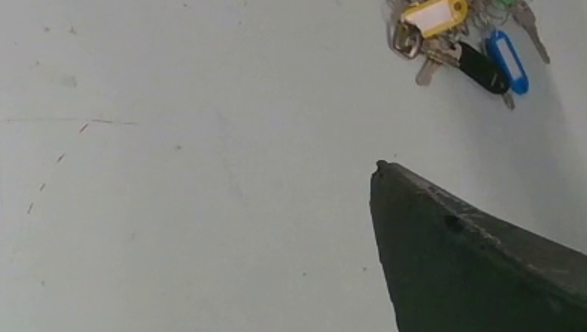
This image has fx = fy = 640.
Prompt: I need to know which is nearer the camera, pixel (156, 181) or pixel (508, 234).
[A] pixel (156, 181)
[B] pixel (508, 234)
Response: [B] pixel (508, 234)

Prompt: Quick one: depth of pixel (250, 8)?
[A] 612 mm
[B] 367 mm
Response: [B] 367 mm

Prompt: Looking at this photo, what's the depth of pixel (206, 281)?
[A] 184 mm
[B] 299 mm
Response: [B] 299 mm

Prompt: What's the range from the camera to pixel (544, 217)?
[A] 134 mm
[B] 244 mm
[C] 444 mm
Response: [C] 444 mm

Prompt: I need to know if pixel (248, 256) is closer than 500 mm to the camera.
[A] Yes
[B] No
Response: [A] Yes

Prompt: What depth would a depth sensor at the camera report for pixel (490, 311)?
[A] 99 mm
[B] 165 mm
[C] 455 mm
[D] 274 mm
Response: [A] 99 mm

